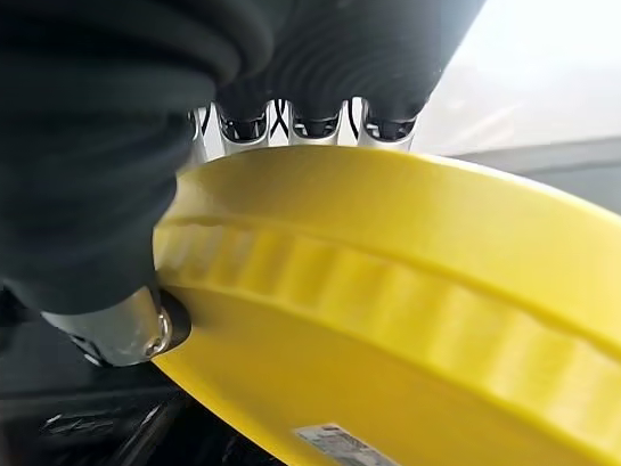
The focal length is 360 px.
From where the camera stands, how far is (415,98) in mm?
101

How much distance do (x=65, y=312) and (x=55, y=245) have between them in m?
0.02

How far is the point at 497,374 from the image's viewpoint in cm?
6.2

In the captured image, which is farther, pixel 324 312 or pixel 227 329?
pixel 227 329

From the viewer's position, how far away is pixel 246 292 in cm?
7.5

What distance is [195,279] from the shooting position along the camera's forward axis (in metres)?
0.08

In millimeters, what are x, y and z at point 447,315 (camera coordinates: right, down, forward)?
(24, 15, 65)

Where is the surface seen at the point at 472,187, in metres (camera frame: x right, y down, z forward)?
(0.029, -0.008, 0.069)

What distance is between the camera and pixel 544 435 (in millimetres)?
62

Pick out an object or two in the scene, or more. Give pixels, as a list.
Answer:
- plate (421, 340)

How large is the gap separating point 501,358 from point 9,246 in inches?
3.34

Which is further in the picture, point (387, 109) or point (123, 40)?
point (387, 109)

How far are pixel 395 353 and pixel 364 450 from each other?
102 millimetres

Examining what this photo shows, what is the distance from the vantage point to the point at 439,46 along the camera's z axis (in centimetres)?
8.0

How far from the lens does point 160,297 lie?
0.286 feet

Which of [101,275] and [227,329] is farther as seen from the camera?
[227,329]

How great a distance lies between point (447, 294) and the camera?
0.07 meters
